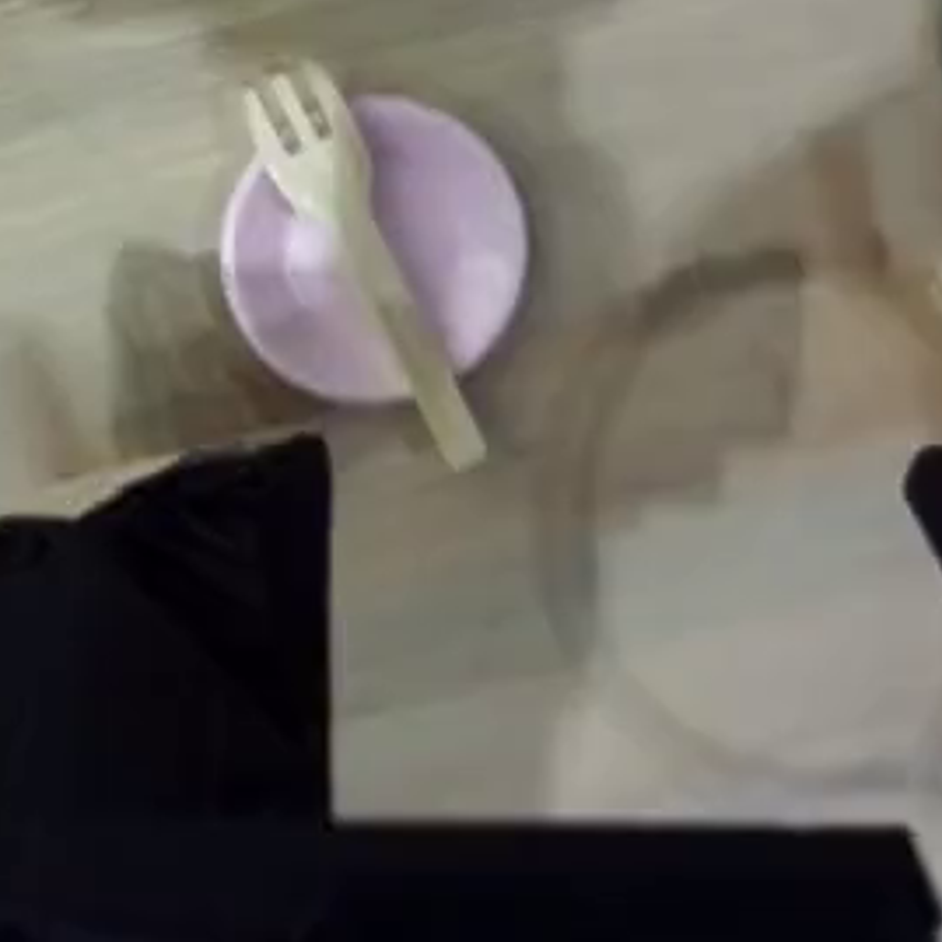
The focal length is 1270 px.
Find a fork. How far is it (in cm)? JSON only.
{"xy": [313, 148], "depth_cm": 31.5}
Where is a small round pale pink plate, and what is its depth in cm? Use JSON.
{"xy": [442, 197], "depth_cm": 33.1}
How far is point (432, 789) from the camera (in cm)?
37.4
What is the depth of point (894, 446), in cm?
36.5
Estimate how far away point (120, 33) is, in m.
0.322
